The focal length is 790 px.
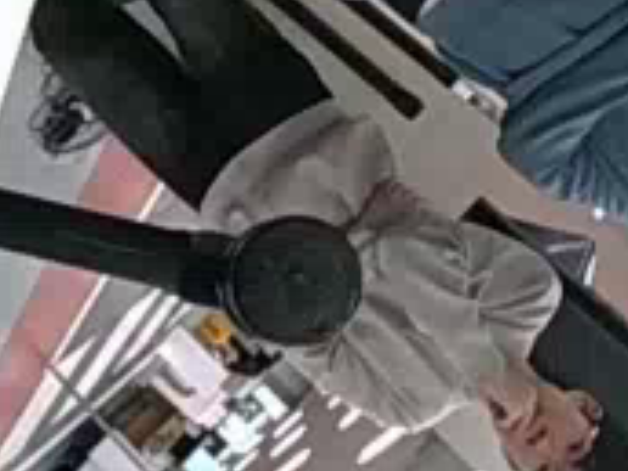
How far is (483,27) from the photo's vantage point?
49.36 inches

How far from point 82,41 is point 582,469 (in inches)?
44.82

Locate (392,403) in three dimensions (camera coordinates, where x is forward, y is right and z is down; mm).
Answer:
(1361, 123, 276)

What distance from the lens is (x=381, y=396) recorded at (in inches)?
53.64

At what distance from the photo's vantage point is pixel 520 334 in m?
1.35

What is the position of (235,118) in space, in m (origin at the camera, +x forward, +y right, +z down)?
(1.400, -0.143, -0.209)

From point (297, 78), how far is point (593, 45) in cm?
48.2

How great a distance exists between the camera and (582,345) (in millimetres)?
1815

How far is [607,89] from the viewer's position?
1.22 metres

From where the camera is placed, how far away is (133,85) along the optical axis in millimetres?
1438

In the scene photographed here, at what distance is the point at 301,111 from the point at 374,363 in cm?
44.7

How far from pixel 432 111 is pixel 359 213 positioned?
61.77 inches

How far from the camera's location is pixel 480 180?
2825 mm

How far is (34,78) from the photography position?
7.663 ft

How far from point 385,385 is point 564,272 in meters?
0.68

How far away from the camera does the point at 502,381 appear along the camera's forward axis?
135.0cm

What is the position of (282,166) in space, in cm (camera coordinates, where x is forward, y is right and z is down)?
(137.0, -5.8, -12.1)
